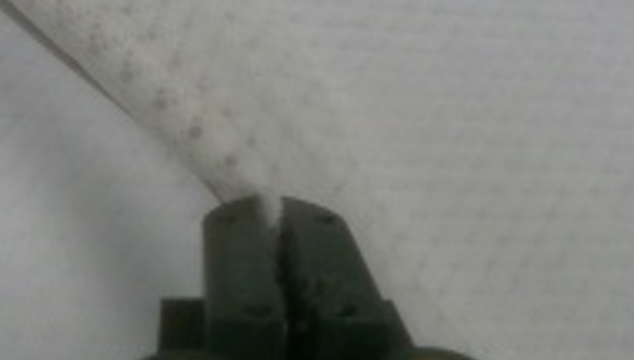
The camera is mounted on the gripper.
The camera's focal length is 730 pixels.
1. Estimate the distance between the camera and the surface at (281, 285). (Unit: metres)
0.093m
2. From the camera, how far is the surface at (161, 41) in metres?
0.134m
3. Less than 0.067m from the camera: is that where the surface at (68, 318) is?
no
